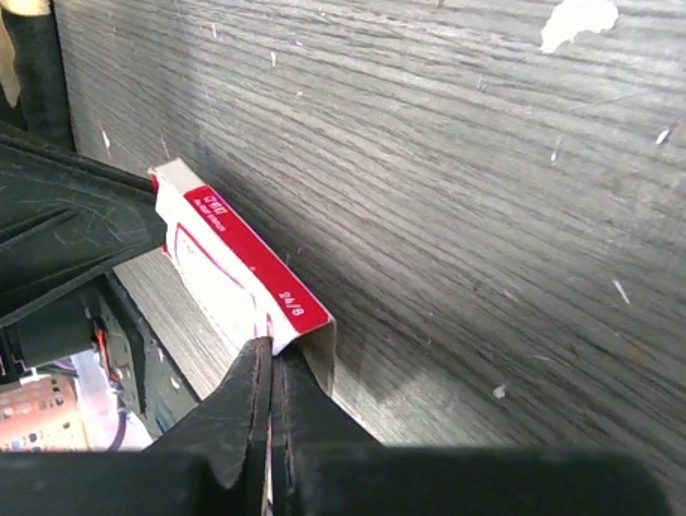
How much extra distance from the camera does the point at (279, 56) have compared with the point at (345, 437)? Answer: 6.1 centimeters
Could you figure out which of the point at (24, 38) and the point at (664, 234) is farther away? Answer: The point at (24, 38)
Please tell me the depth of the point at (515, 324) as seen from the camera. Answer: 10.4 centimeters
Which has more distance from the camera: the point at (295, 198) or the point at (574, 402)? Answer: The point at (295, 198)
